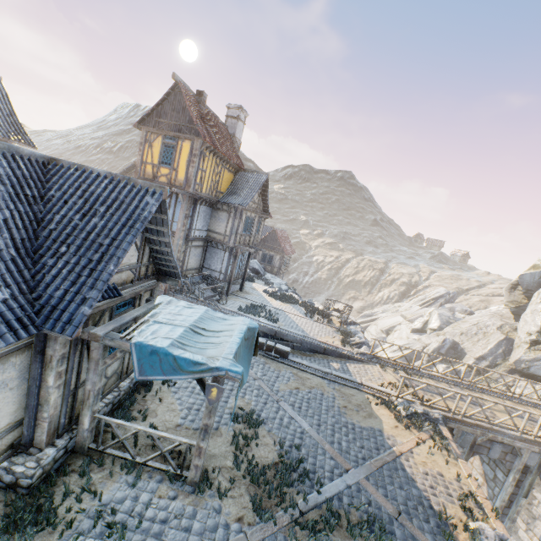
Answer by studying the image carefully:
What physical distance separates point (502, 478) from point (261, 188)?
22133mm

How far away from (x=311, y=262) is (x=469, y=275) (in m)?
42.0

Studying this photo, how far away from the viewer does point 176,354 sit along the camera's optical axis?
5754 millimetres

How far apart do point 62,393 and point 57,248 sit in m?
3.16

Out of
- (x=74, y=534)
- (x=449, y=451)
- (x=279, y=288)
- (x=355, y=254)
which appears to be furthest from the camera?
(x=355, y=254)

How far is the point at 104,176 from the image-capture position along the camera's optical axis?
265 inches

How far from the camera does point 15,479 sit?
522 centimetres

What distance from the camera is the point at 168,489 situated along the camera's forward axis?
6.03m

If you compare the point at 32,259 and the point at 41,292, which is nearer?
the point at 41,292

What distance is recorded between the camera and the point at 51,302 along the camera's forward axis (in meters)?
5.05

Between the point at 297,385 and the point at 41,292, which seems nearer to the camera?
the point at 41,292

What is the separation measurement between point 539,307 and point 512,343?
4.83 meters

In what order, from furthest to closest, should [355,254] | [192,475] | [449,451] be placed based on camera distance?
[355,254] → [449,451] → [192,475]

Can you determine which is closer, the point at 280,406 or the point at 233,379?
the point at 233,379

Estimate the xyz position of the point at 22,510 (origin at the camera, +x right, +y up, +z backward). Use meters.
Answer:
(-4.53, -4.39, -4.94)

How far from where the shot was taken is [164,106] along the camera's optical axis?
53.2ft

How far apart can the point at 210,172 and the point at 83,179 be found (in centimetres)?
1182

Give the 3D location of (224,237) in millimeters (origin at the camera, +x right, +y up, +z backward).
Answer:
(-3478, 2457, -20422)

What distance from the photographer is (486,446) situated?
1216cm

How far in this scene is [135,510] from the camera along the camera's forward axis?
18.0 ft

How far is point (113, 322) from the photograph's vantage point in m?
6.38

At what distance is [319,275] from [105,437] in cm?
5969

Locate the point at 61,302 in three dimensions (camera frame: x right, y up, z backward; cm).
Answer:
(-394, -60, -510)
